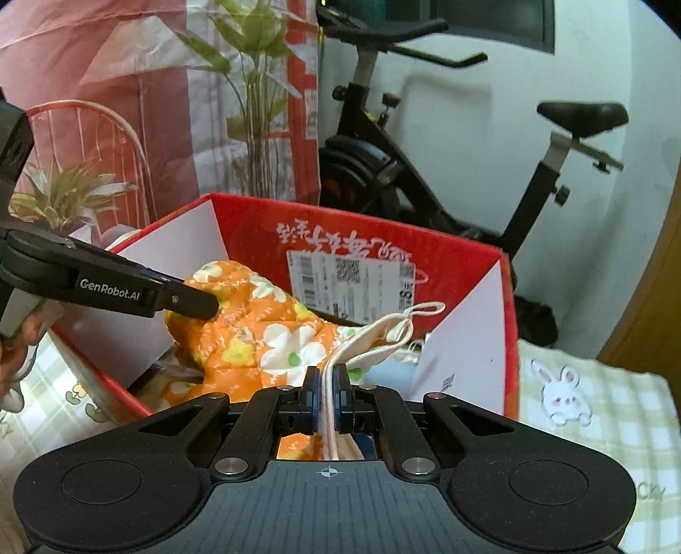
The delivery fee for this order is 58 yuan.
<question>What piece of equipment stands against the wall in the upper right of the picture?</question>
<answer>A black exercise bike</answer>
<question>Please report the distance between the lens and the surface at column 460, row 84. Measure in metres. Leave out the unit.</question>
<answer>0.82</answer>
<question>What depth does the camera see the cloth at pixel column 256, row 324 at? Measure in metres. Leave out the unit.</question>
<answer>0.21</answer>
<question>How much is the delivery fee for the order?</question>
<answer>The delivery fee is 58 yuan.</answer>
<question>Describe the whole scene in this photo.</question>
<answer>A gripper at the bottom pinches the pale drawstring of an orange floral fabric item in an open red and white box, while another black gripper reaches in from the left. The box sits on a green and white checked cloth with a bunny design. Behind it are a curtain printed with plants and a chair, and a black exercise bike by a pale wall.</answer>
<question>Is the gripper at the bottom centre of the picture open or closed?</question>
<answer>Closed</answer>
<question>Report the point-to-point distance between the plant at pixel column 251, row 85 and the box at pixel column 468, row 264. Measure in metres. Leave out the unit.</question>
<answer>0.65</answer>
